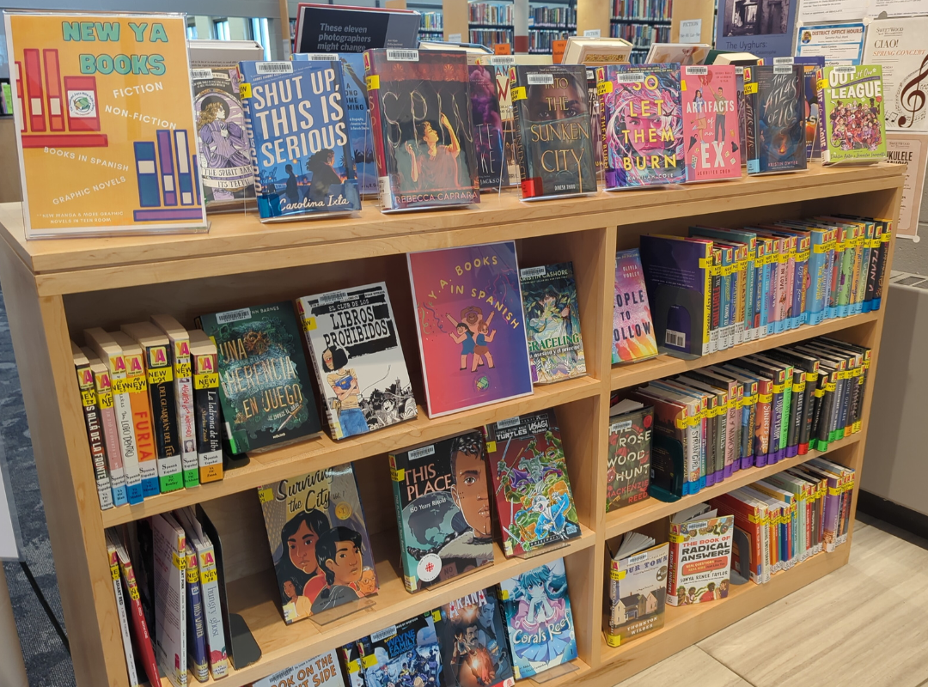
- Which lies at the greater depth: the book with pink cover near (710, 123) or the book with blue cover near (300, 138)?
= book with pink cover
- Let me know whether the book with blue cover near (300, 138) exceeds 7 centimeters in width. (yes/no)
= Yes.
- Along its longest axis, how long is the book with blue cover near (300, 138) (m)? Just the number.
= 0.219
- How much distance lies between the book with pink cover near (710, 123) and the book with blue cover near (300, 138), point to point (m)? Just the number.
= 0.739
